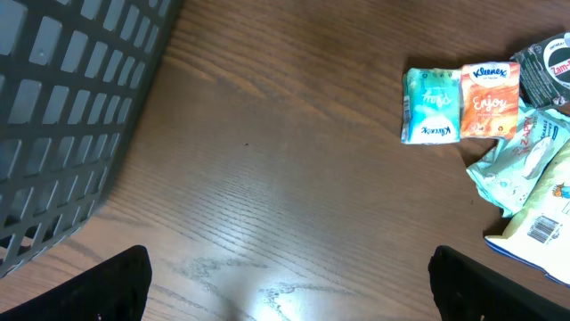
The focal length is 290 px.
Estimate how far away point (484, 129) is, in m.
0.283
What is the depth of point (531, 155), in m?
0.280
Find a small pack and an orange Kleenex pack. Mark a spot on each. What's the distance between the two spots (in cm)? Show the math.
Small pack: at (430, 127), depth ≈ 28.7 cm
Orange Kleenex pack: at (490, 78), depth ≈ 27.9 cm
Offset across the image ≈ 7.2 cm
Depth offset = 28.7 − 27.9 = 0.8 cm
Distance = √(offset across the image² + depth offset²) = √(7.2² + 0.8²) = 7.2 cm
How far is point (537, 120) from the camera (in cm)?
28.3
